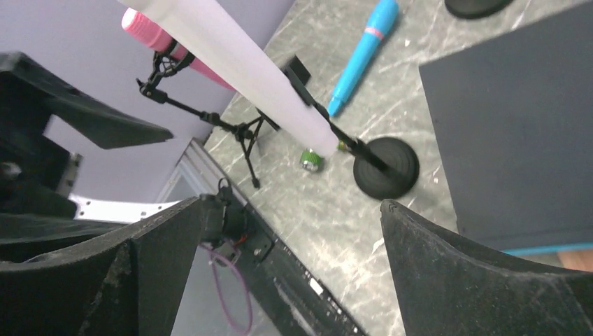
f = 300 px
If the gripper always grabs whichever remaining object is closest to the camera, would it grab the pink microphone at [145, 31] later than the white microphone at [196, 21]?
[a] yes [b] no
Answer: [a] yes
A gripper heading camera-right to come level with the white microphone at [196, 21] halts here. Which error is this, stopped short or overshot?
[a] overshot [b] stopped short
Answer: [a] overshot
